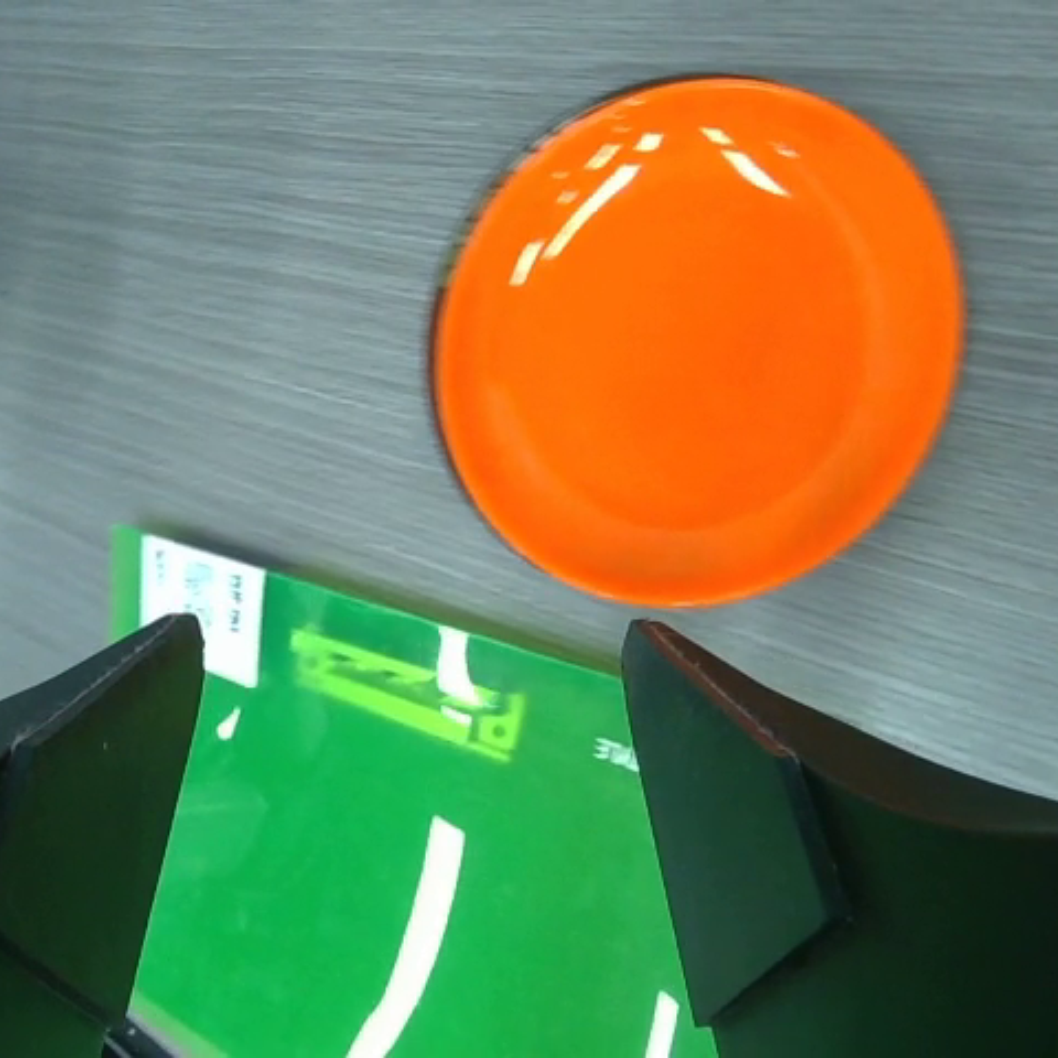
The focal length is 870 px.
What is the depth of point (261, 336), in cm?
36.6
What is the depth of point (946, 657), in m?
0.243
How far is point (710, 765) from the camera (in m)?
0.106
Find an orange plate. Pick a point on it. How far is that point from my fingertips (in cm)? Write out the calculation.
Where the fingertips would meet: at (408, 632), depth: about 14.9 cm
Orange plate: at (702, 307), depth: about 25.8 cm
Forward = object depth - fingertip depth = 25.8 - 14.9 = 10.9 cm
Right of the fingertips: about 8.6 cm
Down from the fingertips: about -8.4 cm
Total distance = sqrt(forward^2 + right^2 + down^2) = sqrt(10.9^2 + 8.6^2 + (-8.4)^2) = 16.2 cm
